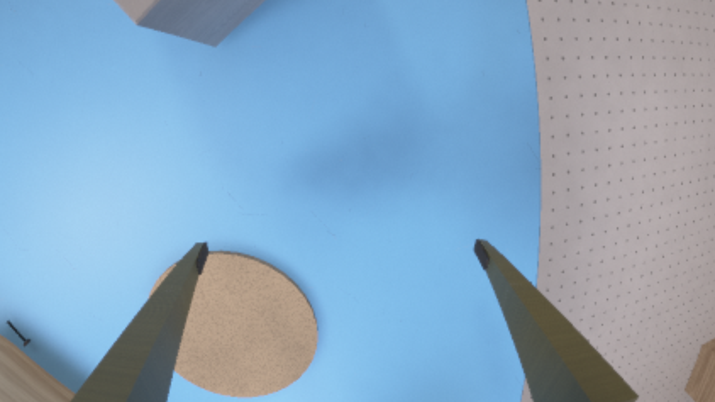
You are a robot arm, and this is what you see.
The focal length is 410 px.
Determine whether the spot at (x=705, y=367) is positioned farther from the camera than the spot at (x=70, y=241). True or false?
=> True.
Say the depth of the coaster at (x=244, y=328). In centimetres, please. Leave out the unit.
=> 20.9
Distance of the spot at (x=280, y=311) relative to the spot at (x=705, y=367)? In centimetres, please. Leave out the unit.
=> 191.6
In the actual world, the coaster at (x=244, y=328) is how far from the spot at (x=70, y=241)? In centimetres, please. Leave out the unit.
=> 11.4
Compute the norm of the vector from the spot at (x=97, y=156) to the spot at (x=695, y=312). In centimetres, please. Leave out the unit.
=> 180.0
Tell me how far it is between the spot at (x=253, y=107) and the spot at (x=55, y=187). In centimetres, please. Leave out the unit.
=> 12.4
